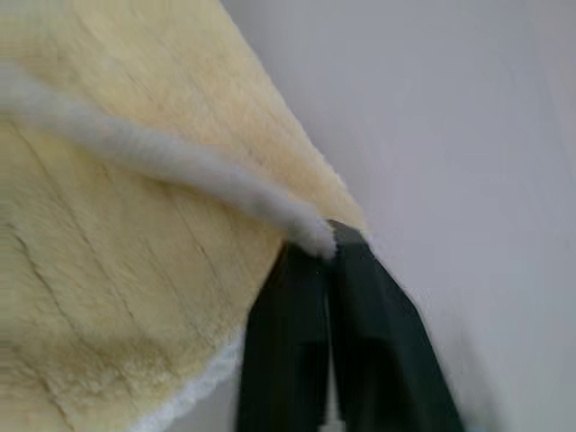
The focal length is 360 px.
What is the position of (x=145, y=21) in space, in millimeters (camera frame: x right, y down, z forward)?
(-40, -56, 101)

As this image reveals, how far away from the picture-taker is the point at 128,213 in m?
0.08

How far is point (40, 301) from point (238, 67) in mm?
82

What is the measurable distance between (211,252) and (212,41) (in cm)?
6.6

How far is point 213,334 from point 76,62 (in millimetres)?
77

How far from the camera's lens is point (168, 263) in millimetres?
84

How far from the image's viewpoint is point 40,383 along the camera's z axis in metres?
0.07

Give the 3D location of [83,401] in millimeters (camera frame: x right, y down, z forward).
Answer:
(-41, 37, 71)

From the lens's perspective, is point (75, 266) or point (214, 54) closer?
point (75, 266)

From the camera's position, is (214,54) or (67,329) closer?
(67,329)

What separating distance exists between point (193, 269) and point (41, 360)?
35 millimetres

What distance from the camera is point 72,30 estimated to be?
91 millimetres

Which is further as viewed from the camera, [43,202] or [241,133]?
[241,133]

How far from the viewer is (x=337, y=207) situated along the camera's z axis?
11.3 cm

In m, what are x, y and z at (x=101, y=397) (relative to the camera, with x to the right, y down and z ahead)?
(-0.038, 0.037, 0.073)

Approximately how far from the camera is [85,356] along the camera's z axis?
0.07 meters

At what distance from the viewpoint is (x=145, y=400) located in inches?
3.03

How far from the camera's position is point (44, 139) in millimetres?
80

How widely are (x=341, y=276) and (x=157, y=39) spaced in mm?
85

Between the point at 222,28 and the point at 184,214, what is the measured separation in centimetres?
6.3

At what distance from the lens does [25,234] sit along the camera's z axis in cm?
7.4
